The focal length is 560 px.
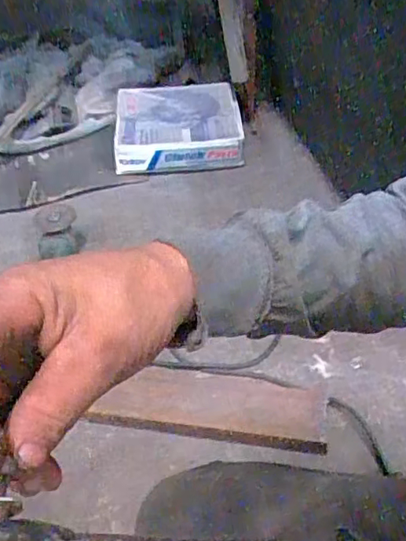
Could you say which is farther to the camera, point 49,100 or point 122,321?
point 49,100

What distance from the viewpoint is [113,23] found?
189.0 centimetres

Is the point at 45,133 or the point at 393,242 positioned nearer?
the point at 393,242

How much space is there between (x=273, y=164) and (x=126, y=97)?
52.9 centimetres

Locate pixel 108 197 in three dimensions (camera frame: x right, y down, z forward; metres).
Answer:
(-0.238, -0.183, 1.428)

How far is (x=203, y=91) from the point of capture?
175.9 centimetres

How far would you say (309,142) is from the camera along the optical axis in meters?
1.274

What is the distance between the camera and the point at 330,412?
2.972 feet

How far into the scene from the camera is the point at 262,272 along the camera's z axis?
12.44 inches

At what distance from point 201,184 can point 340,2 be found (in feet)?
2.104

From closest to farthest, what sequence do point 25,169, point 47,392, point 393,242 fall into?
1. point 47,392
2. point 393,242
3. point 25,169

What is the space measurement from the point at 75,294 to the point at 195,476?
0.497m

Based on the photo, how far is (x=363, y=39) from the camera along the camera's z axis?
1030mm

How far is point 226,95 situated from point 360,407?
3.497 ft

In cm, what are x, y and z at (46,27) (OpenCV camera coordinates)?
(-51.9, -80.5, 191.7)

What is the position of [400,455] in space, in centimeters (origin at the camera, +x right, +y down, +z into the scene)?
(30.7, 28.7, 85.6)

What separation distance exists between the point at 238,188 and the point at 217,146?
13.2cm

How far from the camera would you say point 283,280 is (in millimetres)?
327

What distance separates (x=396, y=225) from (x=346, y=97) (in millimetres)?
875

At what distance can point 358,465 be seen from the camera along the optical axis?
84.3 centimetres

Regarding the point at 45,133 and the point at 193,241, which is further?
the point at 45,133

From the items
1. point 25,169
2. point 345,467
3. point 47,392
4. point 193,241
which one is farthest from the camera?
point 25,169

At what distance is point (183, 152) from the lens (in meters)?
1.475
